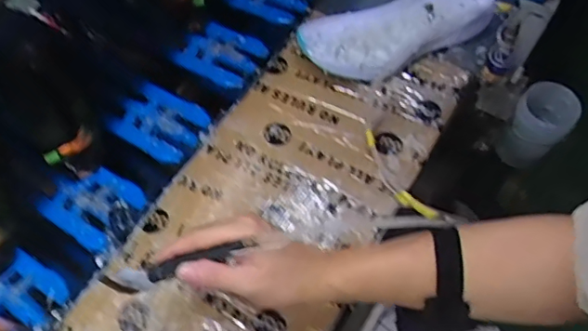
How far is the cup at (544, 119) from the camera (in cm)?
75.8
